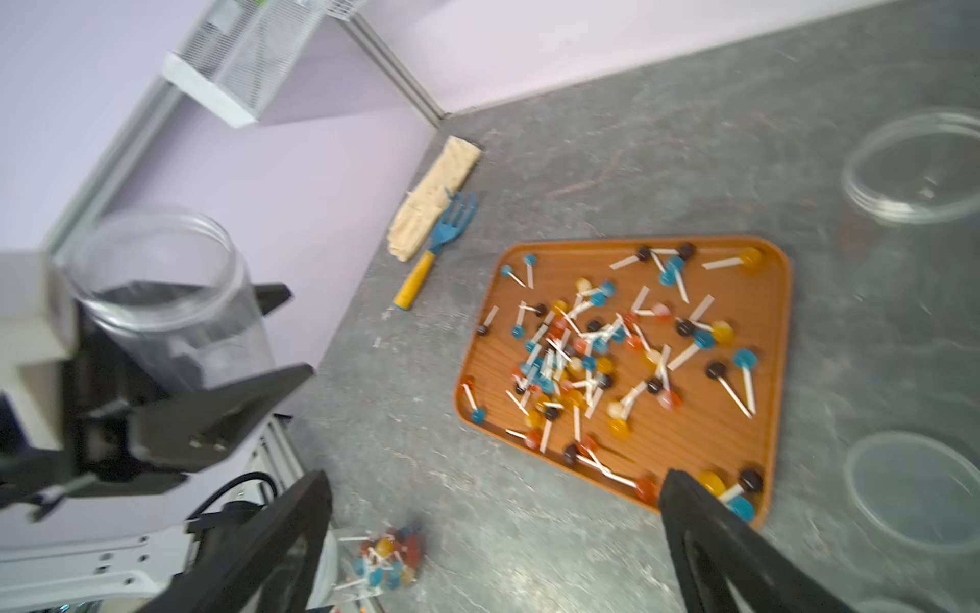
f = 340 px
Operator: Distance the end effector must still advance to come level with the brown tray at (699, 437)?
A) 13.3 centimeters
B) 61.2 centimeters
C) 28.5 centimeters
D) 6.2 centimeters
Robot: A
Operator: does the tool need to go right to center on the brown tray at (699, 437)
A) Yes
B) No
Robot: A
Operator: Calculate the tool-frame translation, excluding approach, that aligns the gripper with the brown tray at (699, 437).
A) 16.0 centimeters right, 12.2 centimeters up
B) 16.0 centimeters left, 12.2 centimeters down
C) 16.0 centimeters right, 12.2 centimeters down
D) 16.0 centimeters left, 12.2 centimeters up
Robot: C
